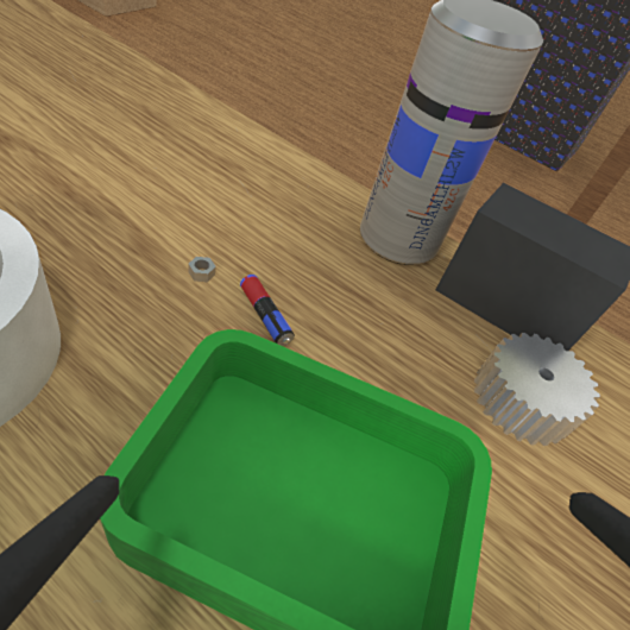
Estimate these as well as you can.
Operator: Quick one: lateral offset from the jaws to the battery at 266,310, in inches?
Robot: left 1.1 inches
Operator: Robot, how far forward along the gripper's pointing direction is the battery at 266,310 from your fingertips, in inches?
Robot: about 5.8 inches
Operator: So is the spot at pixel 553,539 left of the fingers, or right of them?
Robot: right
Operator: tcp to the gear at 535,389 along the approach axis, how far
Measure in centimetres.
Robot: about 12.4 centimetres
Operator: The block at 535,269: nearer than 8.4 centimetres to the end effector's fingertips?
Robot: nope
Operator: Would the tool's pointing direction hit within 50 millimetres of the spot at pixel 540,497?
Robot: nope
